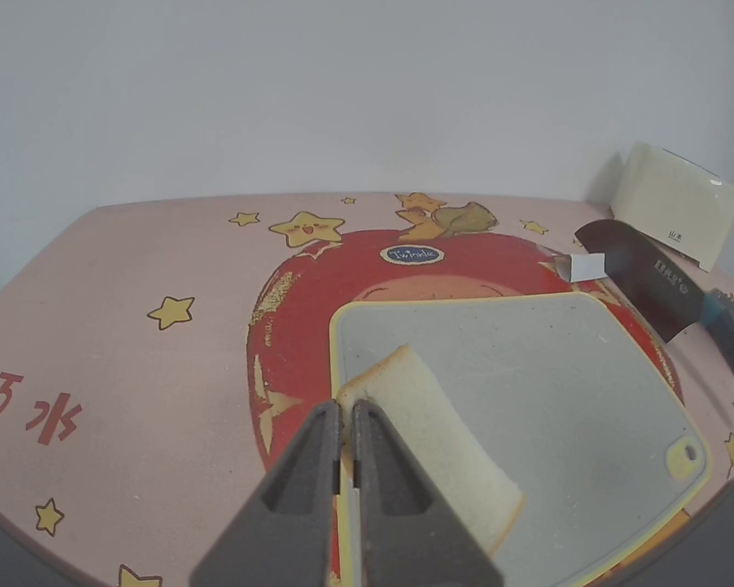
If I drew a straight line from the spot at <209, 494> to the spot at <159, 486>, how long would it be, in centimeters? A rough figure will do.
3 cm
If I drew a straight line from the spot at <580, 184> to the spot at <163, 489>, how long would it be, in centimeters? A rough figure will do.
76 cm
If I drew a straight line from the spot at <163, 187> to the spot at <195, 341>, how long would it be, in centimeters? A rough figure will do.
27 cm
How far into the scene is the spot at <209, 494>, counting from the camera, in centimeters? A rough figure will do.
14 cm
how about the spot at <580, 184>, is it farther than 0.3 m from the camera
yes
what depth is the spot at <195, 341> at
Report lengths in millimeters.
239 mm
